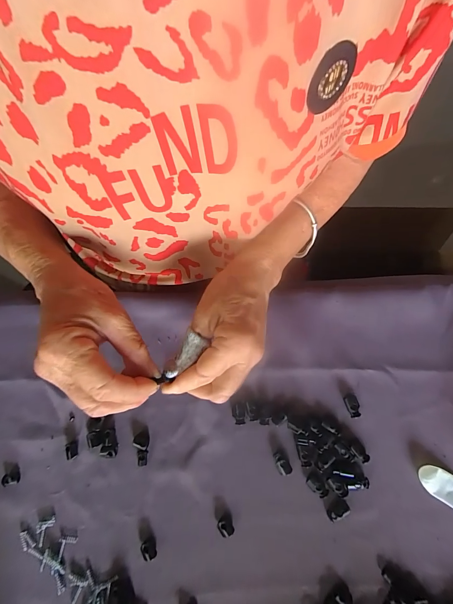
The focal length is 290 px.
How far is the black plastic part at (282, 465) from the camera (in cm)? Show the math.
Edges: (277, 452), (287, 475)
Actual size ≈ 2.5 cm
Size in the image = sqrt((287 - 277)^2 + (475 - 452)^2) = 25 px
Depth = focal length * actual size / size in the image = 290 * 2.5 / 25 = 29.0 cm
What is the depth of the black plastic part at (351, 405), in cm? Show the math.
Edges: (347, 393), (358, 417)
Actual size ≈ 2.6 cm
Size in the image = sqrt((358 - 347)^2 + (417 - 393)^2) = 26 px
Depth = focal length * actual size / size in the image = 290 * 2.6 / 26 = 29.0 cm
